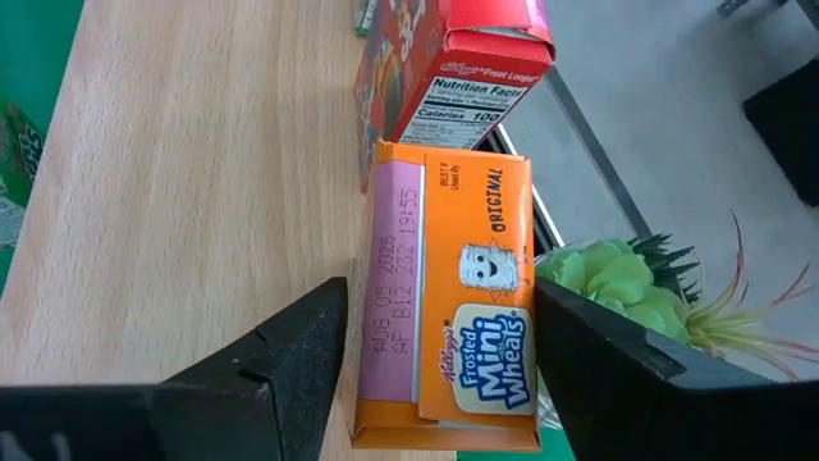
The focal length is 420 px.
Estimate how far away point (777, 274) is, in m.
1.68
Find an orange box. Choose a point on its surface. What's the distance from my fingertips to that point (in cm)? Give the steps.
Where the fingertips would meet: pixel (446, 299), depth ≈ 10.9 cm
Orange box: pixel (447, 307), depth ≈ 9.4 cm
Ahead = object depth - fingertip depth = 9.4 - 10.9 = -1.5 cm
Right of the fingertips ≈ -0.1 cm
Down from the fingertips ≈ 0.0 cm
Distance = √(ahead² + right² + down²) = √((-1.5)² + (-0.1)² + 0.0²) = 1.5 cm
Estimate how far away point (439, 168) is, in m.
0.10
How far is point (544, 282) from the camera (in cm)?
10.0
